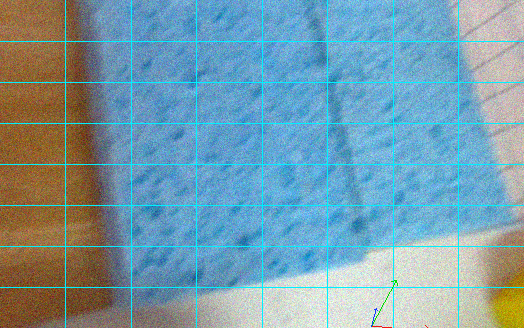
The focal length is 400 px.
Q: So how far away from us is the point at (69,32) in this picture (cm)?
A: 11
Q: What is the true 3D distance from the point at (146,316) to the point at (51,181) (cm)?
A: 5
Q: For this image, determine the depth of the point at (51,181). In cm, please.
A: 9
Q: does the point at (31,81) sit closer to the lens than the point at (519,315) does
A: Yes.
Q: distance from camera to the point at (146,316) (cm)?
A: 11
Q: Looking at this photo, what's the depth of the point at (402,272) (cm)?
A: 18
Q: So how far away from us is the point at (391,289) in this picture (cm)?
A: 17
